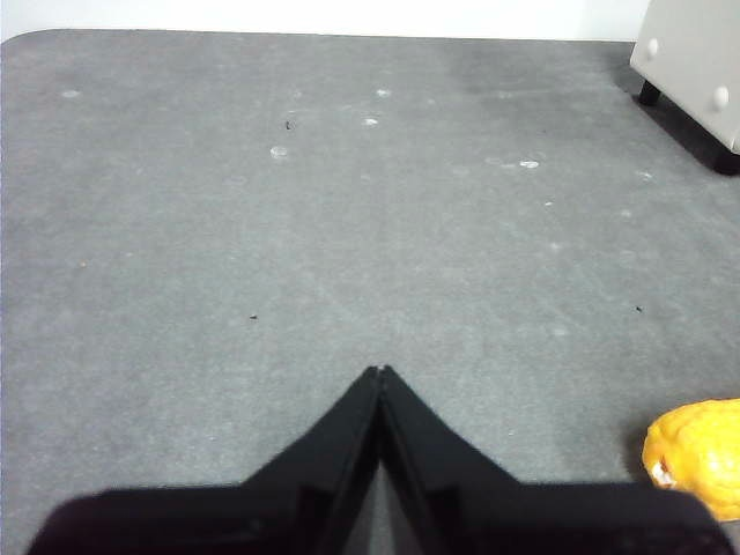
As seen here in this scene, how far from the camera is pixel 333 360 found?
0.875 feet

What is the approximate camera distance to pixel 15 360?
0.849ft

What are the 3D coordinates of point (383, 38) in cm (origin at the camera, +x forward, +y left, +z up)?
(67.9, -0.6, 30.9)

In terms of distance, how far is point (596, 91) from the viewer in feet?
1.847

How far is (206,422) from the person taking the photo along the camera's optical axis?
0.236m

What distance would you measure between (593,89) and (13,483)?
59.5 cm

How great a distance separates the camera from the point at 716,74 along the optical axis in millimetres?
421

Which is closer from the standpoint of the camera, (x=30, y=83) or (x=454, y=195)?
(x=454, y=195)

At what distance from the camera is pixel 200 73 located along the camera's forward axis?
55.7 cm

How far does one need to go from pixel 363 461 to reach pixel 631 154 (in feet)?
1.455

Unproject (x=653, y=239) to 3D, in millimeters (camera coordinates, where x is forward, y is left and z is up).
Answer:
(359, -187, 26)

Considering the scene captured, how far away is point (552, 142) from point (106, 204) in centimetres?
36.3

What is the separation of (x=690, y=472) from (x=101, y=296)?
29.4 centimetres

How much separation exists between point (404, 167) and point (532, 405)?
0.234 metres

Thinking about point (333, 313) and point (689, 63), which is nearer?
point (333, 313)

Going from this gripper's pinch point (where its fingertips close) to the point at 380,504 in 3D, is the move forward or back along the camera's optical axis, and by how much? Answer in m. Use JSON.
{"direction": "forward", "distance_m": 0.086}

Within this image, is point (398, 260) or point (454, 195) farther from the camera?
point (454, 195)

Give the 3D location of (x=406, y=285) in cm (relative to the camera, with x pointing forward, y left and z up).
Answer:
(31.3, -1.6, -0.4)

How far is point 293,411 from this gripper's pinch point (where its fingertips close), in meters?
0.131

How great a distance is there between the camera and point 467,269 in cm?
32.6

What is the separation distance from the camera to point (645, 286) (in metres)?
0.321

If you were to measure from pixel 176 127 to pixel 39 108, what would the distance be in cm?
13.4

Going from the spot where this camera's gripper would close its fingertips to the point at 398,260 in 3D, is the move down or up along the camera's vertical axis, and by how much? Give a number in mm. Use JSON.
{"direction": "up", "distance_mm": 41}

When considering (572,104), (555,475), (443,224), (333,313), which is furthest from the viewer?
(572,104)

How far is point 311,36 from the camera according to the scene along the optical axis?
0.670m

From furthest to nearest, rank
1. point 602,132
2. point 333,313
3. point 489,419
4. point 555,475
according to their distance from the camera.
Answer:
point 602,132
point 333,313
point 489,419
point 555,475

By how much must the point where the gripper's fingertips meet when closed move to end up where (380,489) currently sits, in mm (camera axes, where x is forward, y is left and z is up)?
(94, 0, -58)
